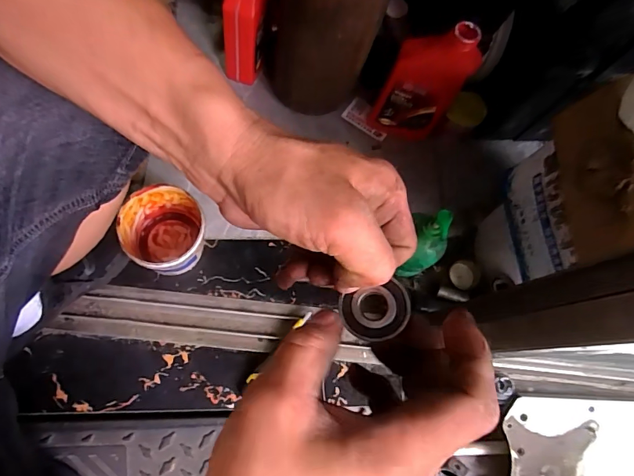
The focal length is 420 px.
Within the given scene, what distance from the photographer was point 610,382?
70.2cm

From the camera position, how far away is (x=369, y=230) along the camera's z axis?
0.203m

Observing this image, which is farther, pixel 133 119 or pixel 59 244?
pixel 59 244

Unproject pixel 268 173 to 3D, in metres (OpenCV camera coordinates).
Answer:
(-0.025, -0.031, 0.204)

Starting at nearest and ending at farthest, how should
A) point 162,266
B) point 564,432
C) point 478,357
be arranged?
point 478,357
point 162,266
point 564,432

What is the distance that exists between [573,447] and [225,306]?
57.2 centimetres

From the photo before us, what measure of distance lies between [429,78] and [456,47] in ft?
0.203

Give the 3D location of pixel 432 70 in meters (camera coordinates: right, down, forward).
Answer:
(0.162, -0.241, 0.632)

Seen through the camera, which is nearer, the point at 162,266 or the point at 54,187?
the point at 54,187

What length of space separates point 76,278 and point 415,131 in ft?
2.029

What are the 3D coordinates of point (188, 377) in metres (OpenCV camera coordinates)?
(-0.194, 0.209, 0.602)

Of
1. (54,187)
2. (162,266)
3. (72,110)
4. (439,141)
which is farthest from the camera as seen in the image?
(439,141)

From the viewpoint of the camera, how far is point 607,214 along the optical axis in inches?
15.96

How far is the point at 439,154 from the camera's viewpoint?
2.595 ft

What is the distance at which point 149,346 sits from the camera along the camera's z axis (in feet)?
1.977

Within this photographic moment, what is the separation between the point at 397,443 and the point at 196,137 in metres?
0.173

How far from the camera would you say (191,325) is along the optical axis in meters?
0.619

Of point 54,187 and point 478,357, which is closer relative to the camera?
point 478,357

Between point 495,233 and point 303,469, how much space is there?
0.613m

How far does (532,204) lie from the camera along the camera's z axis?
1.748 ft

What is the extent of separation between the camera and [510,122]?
2.517ft

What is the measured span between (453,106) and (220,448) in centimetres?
69.6

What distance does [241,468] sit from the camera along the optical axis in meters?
0.177
